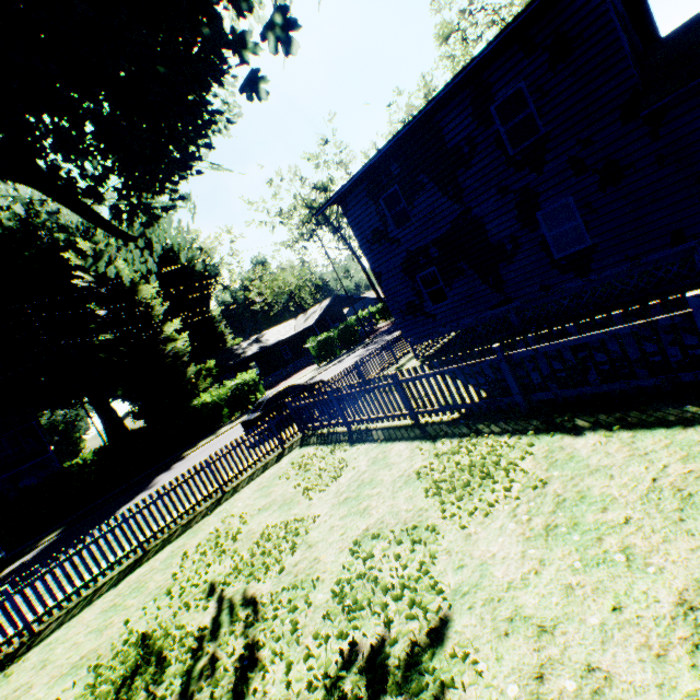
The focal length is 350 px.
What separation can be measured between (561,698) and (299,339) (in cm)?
4648

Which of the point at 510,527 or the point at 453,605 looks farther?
the point at 510,527

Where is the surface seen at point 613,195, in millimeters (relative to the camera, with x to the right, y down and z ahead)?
(7246, -4263, 9641)

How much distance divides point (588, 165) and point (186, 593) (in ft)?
46.3

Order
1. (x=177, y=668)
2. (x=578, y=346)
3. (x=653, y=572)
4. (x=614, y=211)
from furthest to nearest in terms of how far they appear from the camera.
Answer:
(x=614, y=211)
(x=578, y=346)
(x=177, y=668)
(x=653, y=572)

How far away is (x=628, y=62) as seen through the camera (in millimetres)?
8500

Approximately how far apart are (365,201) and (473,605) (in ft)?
47.4

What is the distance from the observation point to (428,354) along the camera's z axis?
16078 mm

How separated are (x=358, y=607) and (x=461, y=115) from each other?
13.3 meters

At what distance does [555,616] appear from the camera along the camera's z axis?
3.23 meters

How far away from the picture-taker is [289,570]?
5805 mm

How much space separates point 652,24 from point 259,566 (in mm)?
23524

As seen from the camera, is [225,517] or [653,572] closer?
[653,572]

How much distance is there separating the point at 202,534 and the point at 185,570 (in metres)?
1.44

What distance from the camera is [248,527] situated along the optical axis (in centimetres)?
806

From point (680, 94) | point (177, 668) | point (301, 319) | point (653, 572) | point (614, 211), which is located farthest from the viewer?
point (301, 319)

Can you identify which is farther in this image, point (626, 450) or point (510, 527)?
point (626, 450)

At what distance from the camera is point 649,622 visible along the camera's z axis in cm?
285

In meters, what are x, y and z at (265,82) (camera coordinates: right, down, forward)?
(-1.64, -5.18, 6.78)

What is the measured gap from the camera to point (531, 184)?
425 inches

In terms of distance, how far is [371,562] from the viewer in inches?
199

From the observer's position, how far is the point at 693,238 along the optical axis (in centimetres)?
895

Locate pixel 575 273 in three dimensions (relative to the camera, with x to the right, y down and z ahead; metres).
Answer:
(7.06, -2.38, 10.95)
